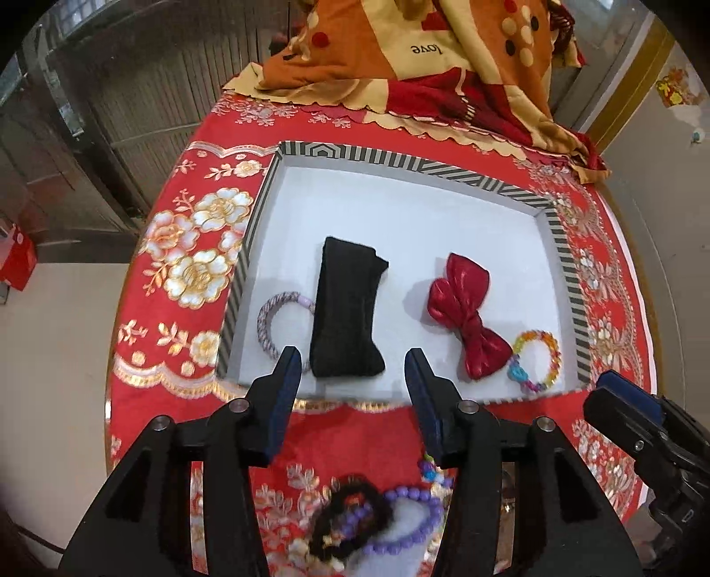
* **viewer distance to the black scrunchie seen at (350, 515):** 156 millimetres
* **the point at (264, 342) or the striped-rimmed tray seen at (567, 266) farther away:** the striped-rimmed tray seen at (567, 266)
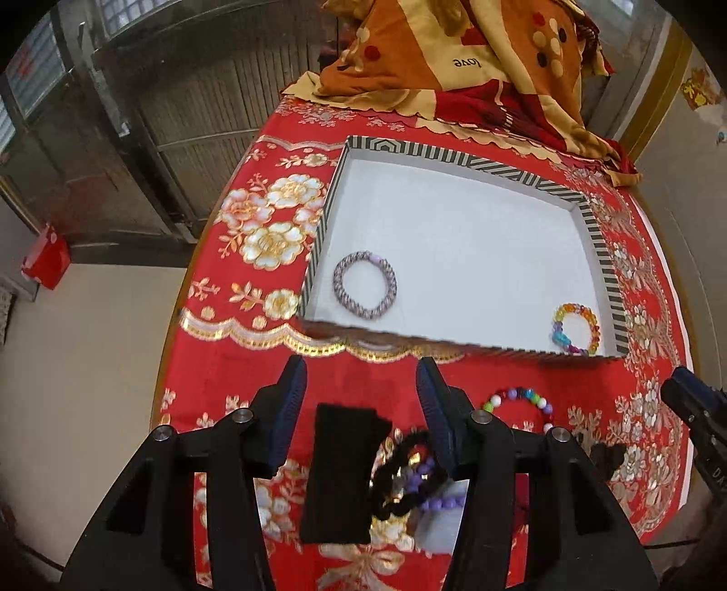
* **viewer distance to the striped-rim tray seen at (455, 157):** 289 millimetres
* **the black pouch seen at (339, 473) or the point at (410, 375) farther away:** the point at (410, 375)
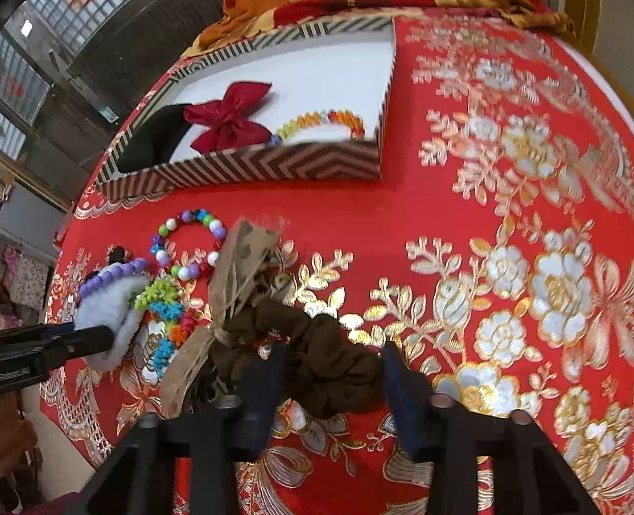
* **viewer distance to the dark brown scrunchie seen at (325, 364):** 112 millimetres
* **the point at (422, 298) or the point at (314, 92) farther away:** the point at (314, 92)
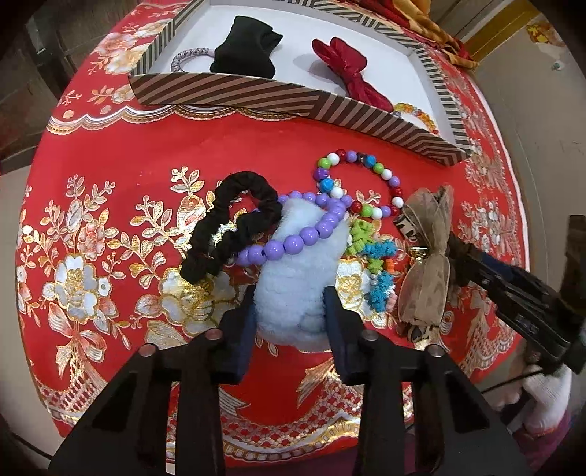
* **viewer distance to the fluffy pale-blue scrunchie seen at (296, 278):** 108 millimetres
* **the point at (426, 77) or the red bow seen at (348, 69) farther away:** the point at (426, 77)
